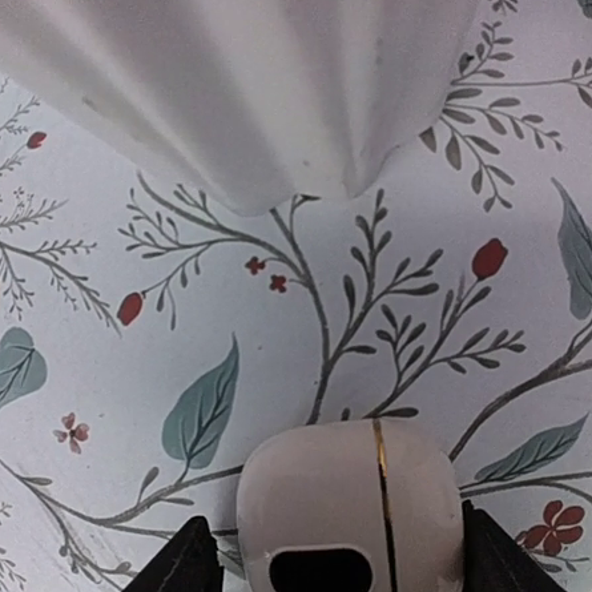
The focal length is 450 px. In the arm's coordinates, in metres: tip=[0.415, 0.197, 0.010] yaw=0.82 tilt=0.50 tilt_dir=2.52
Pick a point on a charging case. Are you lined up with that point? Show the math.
Charging case: pixel (355, 500)
Where the gripper would land: (336, 537)
Error right in the picture ≈ 0.004 m
Error up in the picture ≈ 0.015 m
Picture right, in the arm's axes = (cos(yaw), sin(yaw)) = (cos(0.82), sin(0.82)) = (0.682, 0.731)
Picture up, in the arm's axes = (-sin(yaw), cos(yaw)) = (-0.731, 0.682)
Move = error right * picture right + error up * picture up = 0.004 * (0.682, 0.731) + 0.015 * (-0.731, 0.682) = (-0.008, 0.013) m
Target = tip + move = (0.415, 0.197) + (-0.008, 0.013) = (0.407, 0.210) m
Length of the move = sqrt((-0.008)^2 + 0.013^2) = 0.015 m
Lined up (within 0.02 m)? 0.015 < 0.02, so yes
